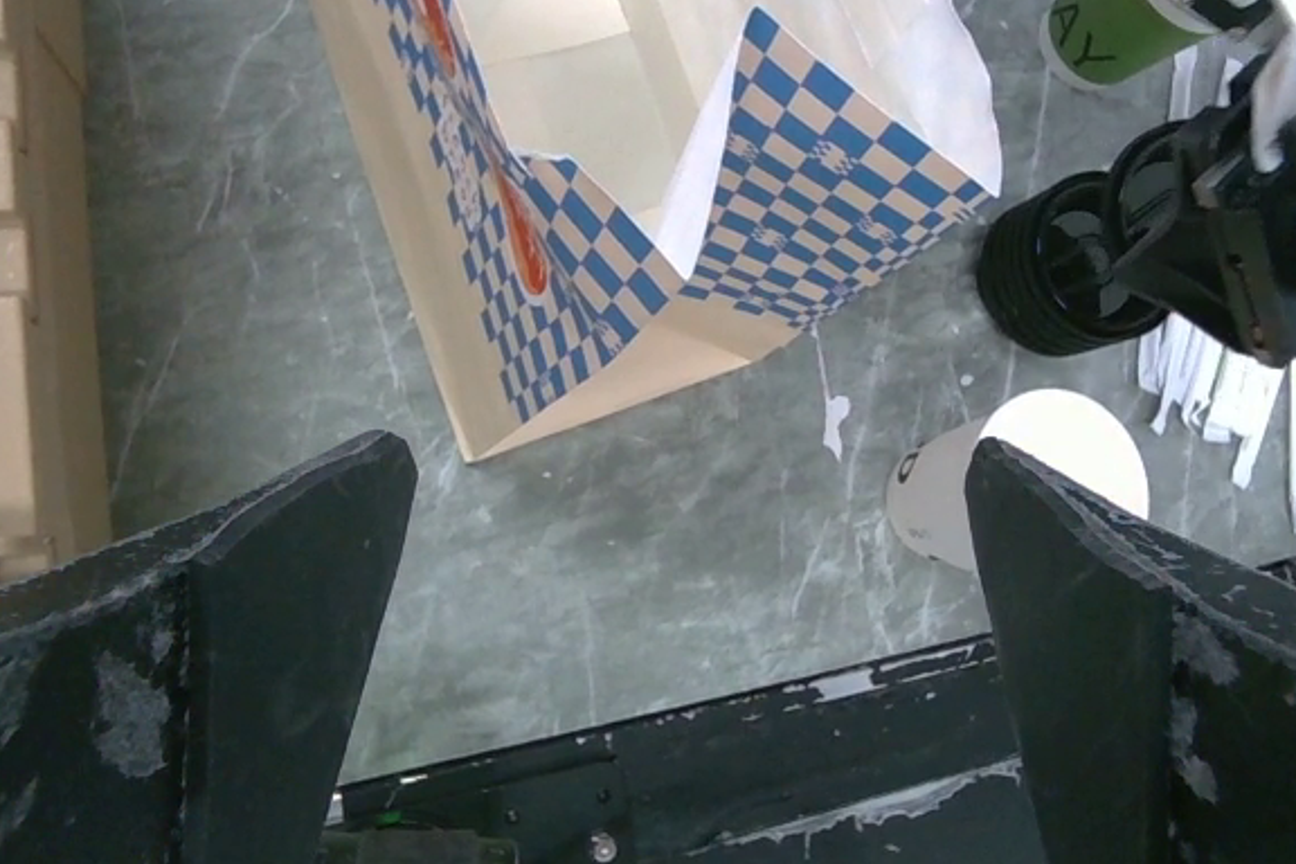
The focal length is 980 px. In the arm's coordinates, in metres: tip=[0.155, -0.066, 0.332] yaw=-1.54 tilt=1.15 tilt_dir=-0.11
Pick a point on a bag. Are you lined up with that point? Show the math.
Bag: at (590, 185)
Spot straight below the gripper: (495, 531)
Error right in the picture ≈ -0.008 m (as if seen from straight overhead; perspective puts the point's pixel right of the landing spot)
Error up in the picture ≈ 0.061 m
Picture right, in the arm's axes = (cos(yaw), sin(yaw)) = (cos(-1.54), sin(-1.54)) = (0.031, -1.000)
Picture up, in the arm's axes = (-sin(yaw), cos(yaw)) = (1.000, 0.031)
Move = error right × picture right + error up × picture up = -0.008 × (0.031, -1.000) + 0.061 × (1.000, 0.031) = (0.061, 0.010) m
New position = tip + move = (0.155, -0.066) + (0.061, 0.010) = (0.216, -0.056) m
Length of the move = √(0.061² + 0.010²) = 0.062 m
Lined up (within 0.02 m)? 0.062 ≥ 0.02, so no
